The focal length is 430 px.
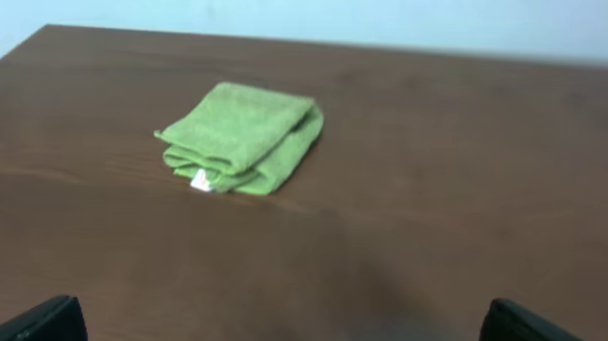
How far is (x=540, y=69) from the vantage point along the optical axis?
0.612 meters

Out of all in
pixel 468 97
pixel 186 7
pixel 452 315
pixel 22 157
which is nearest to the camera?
pixel 452 315

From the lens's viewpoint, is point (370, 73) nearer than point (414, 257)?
No

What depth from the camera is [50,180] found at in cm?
44.1

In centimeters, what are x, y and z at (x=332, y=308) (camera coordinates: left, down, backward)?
(-2.2, 10.9, -34.4)

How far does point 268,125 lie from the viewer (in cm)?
45.9

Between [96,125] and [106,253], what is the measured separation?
7.94 inches

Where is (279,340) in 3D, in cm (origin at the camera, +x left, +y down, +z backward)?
(1.9, 12.7, -32.3)

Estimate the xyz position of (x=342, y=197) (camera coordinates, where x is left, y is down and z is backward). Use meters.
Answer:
(-0.037, 0.027, -0.430)

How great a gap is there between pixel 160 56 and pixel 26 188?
28.6 centimetres

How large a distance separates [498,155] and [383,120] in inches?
5.14

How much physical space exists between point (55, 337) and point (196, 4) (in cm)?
67.1

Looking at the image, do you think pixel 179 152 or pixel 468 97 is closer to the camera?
pixel 179 152

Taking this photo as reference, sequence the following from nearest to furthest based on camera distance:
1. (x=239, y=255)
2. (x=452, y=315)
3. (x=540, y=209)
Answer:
(x=452, y=315), (x=239, y=255), (x=540, y=209)

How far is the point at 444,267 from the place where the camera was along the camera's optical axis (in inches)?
14.74

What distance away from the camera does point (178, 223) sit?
0.402 m

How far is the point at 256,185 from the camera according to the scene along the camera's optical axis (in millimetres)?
432

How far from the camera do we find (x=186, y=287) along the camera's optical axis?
0.354 m

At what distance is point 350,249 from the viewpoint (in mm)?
385

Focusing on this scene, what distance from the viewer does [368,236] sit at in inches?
15.60

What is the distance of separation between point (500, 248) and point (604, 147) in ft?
0.694

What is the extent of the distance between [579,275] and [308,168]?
0.257m

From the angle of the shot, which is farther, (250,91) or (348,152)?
(250,91)
